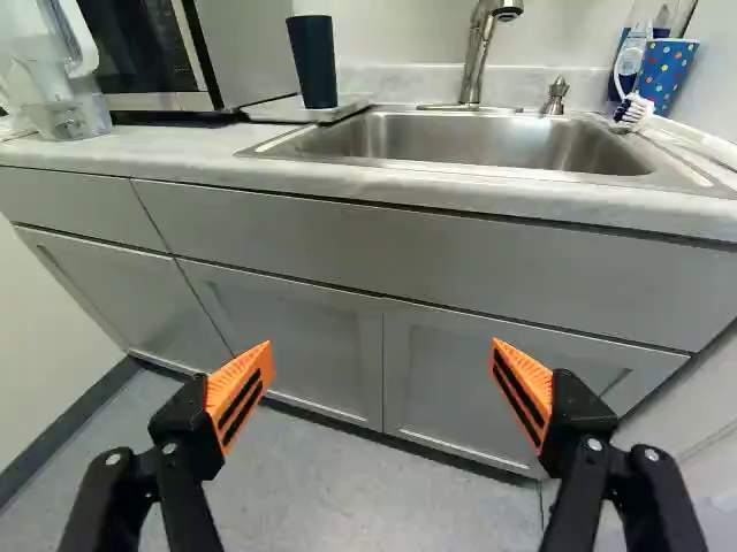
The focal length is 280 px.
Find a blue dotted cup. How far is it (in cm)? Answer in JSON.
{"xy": [668, 76], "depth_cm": 49.9}
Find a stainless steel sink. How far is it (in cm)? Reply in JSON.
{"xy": [462, 144], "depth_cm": 70.0}
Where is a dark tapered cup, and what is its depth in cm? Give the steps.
Position in the image: (313, 63)
Edges: (294, 63), (334, 60)
Size in the image = √((334 − 294)² + (63 − 60)²) = 40 px
True size ≈ 7.7 cm
Depth = focal length × true size ÷ size in the image = 280 × 7.7 ÷ 40 = 53.9 cm
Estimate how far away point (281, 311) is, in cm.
59.3
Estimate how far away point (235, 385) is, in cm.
13.6
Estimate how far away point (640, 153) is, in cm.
39.5
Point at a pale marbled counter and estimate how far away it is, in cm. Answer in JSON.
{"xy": [207, 151], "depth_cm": 43.9}
